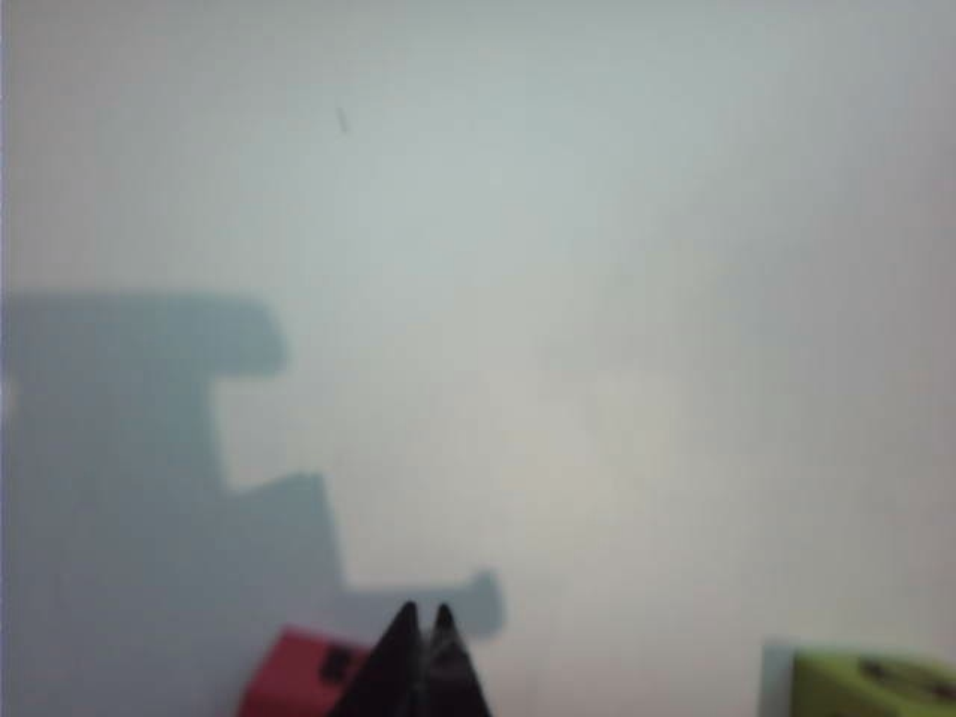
Prompt: From the wrist camera's view, toward which side should the red block near (306, 671) be moved to get in line with the gripper?
Response: Right.

Prompt: Could you check if the red block near (306, 671) is to the left or right of the green block near (834, 683) in this image?
Response: Left.

Prompt: What's the vertical direction in the image for the gripper to retreat from the red block near (306, 671)?
Response: Up.

